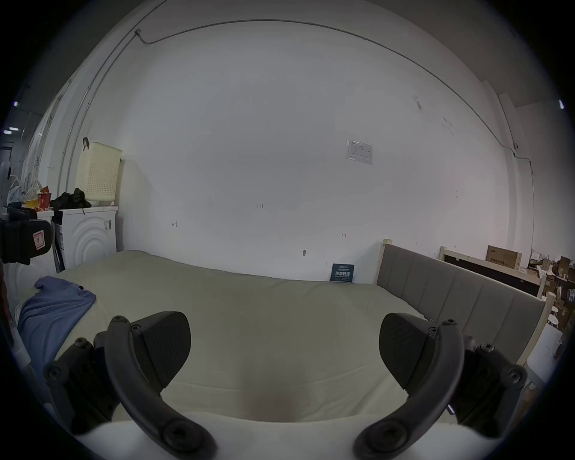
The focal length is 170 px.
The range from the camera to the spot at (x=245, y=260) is 113.0 centimetres.
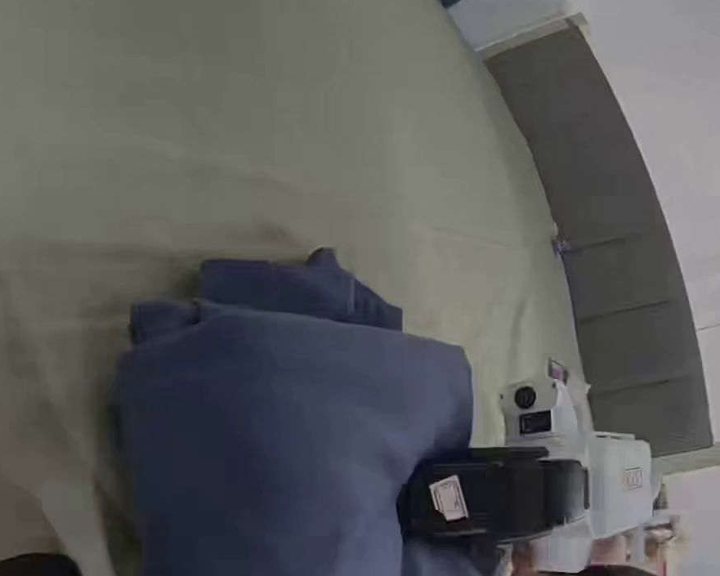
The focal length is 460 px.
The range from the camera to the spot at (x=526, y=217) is 80.2 centimetres.
